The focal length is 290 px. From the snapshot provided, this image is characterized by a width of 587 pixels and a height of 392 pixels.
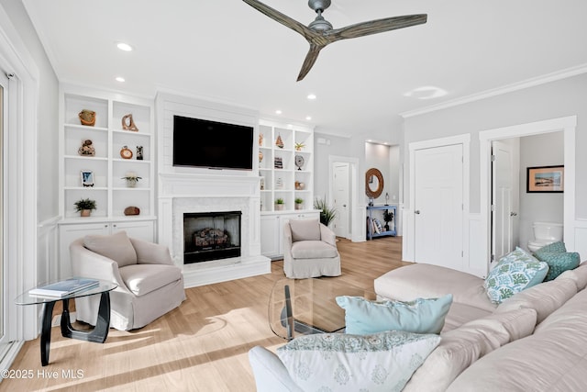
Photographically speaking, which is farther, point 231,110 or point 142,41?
point 231,110

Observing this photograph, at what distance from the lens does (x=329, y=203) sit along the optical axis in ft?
21.4

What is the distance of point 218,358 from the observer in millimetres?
2100

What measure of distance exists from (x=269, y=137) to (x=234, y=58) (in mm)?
2536

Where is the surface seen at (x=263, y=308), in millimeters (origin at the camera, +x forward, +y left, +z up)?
(3012, 311, -1177)

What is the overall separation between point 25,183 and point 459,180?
501 centimetres

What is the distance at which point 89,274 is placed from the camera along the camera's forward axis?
2.49m

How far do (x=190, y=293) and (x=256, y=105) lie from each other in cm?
286

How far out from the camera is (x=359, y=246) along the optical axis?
653 centimetres

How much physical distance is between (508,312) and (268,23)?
2.46 meters

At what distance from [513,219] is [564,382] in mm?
4993

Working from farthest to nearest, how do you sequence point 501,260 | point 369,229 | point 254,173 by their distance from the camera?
point 369,229, point 254,173, point 501,260

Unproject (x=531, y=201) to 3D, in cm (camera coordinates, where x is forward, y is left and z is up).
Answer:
(490, -404, -9)

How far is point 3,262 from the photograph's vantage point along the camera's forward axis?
211 centimetres

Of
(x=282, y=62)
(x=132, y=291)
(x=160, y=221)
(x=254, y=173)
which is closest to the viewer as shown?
(x=132, y=291)

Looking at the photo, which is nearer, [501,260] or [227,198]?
[501,260]

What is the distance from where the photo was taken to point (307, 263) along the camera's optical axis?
4.02 m

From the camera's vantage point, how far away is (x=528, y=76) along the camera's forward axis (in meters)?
3.41

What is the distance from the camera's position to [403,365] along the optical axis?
2.54ft

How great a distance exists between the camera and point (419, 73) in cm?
332

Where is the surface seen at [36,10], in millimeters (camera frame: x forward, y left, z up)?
(2213, 1972, 1420)

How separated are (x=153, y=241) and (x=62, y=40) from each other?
2.45m
